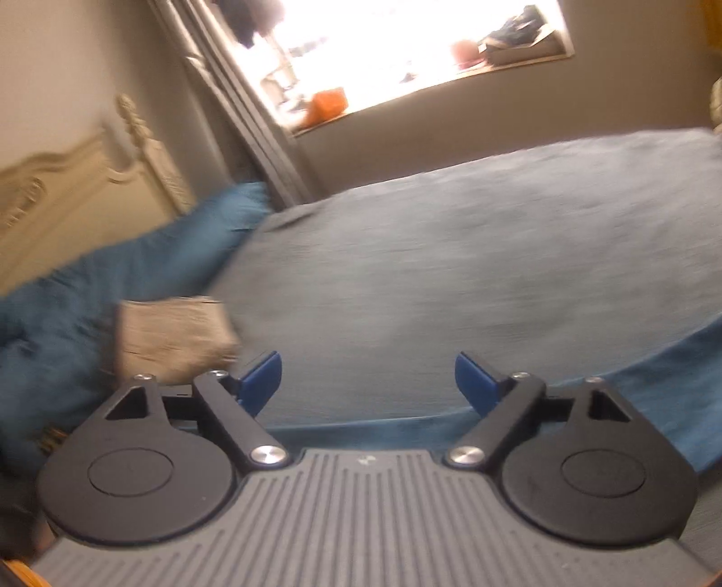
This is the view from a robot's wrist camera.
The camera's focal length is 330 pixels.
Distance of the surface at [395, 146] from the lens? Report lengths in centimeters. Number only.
150.8
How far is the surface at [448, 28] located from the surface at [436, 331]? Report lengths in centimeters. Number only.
199.4
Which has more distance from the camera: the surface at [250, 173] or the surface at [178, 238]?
surface at [250, 173]
